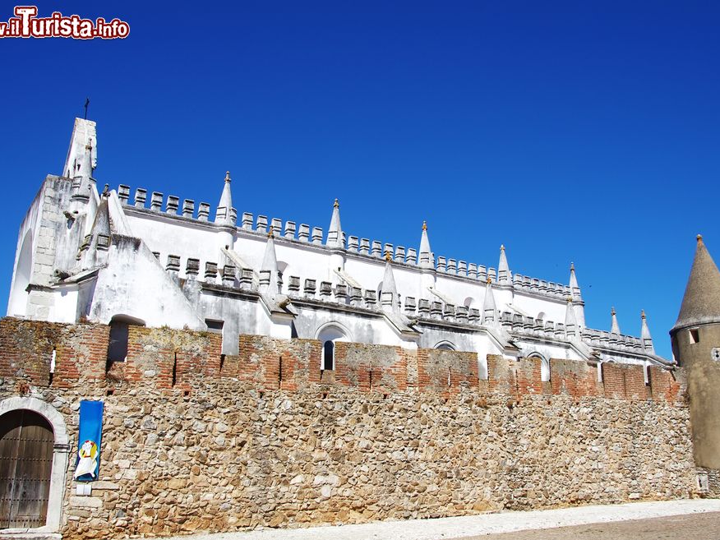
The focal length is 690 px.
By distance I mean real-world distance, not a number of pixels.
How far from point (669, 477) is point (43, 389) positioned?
1540cm

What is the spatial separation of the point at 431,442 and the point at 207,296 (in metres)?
13.7

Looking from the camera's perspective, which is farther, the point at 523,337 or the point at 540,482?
the point at 523,337

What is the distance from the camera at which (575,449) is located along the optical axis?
53.2 feet

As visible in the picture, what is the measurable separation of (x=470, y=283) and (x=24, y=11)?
33.2 metres

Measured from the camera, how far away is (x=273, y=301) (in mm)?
26324

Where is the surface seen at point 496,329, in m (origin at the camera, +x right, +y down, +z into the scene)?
(6.58, 2.86, 33.36)

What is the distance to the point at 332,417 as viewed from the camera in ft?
43.4

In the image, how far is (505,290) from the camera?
4553cm

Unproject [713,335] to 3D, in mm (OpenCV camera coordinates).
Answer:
(10433, 1944, 20282)

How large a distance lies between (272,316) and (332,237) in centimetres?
1280

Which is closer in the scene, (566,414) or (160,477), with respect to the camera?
(160,477)

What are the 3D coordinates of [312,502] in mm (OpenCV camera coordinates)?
(-856, 4215, 12555)

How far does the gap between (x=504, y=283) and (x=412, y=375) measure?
32456mm

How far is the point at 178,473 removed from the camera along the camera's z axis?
1155 cm

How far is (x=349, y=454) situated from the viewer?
13177 millimetres

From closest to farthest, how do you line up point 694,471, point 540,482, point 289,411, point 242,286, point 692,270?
point 289,411, point 540,482, point 694,471, point 692,270, point 242,286

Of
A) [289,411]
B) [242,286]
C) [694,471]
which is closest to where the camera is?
[289,411]

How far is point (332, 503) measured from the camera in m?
12.7

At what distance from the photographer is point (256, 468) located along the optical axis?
40.1 ft

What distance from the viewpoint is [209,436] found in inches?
472

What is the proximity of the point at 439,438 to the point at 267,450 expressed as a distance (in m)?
3.76

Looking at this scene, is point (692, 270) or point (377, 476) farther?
point (692, 270)
